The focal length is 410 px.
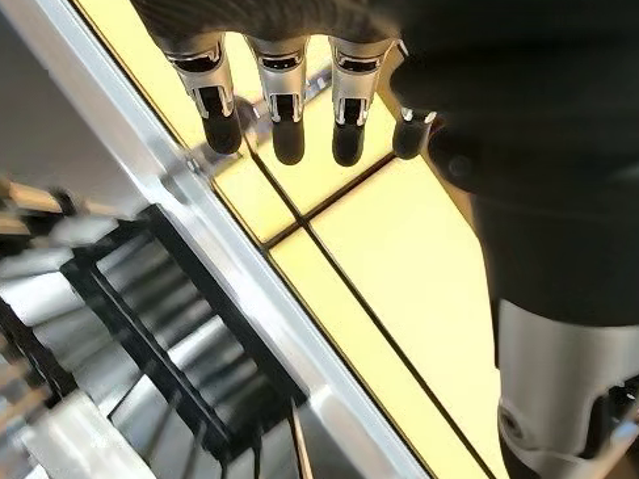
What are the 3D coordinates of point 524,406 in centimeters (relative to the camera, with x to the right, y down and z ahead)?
(4.0, 3.3, 8.2)

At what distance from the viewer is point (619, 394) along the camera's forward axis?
7.0 centimetres

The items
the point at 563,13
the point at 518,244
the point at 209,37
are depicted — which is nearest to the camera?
the point at 563,13

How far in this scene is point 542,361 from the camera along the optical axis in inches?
2.79

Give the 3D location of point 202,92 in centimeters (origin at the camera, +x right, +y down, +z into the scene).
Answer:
(-4.2, -5.3, 14.8)

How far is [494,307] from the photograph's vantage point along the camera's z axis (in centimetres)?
7.7

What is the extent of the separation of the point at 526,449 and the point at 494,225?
5.1 cm

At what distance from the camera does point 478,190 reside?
6.9 centimetres

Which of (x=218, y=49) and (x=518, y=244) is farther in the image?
(x=218, y=49)

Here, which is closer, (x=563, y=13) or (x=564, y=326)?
(x=563, y=13)

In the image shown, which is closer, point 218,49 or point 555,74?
point 555,74

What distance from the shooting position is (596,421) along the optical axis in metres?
0.075

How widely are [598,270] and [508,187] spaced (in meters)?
0.016

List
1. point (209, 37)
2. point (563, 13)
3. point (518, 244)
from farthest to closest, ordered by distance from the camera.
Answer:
point (209, 37) > point (518, 244) > point (563, 13)

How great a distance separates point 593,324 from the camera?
2.34 inches

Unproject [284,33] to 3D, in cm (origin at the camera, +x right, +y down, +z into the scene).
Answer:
(-0.8, -4.6, 9.1)

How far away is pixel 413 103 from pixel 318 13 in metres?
0.029

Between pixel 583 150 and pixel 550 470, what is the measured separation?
0.071 metres

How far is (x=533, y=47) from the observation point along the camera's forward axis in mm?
43

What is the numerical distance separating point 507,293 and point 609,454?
0.141ft

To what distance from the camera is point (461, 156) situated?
0.231 feet

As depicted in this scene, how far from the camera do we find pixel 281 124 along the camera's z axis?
0.571 ft
